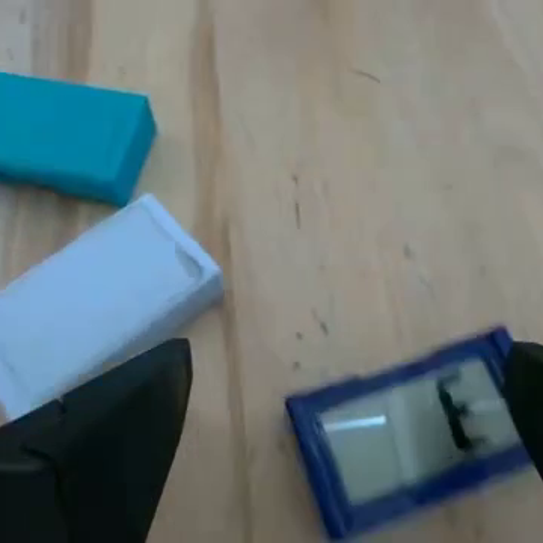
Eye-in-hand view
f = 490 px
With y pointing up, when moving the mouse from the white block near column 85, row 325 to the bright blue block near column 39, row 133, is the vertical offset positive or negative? positive
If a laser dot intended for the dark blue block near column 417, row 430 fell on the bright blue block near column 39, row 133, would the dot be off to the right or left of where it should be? left
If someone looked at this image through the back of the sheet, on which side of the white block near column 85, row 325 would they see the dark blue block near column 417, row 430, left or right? left
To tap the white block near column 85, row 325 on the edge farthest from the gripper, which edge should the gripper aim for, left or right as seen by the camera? left
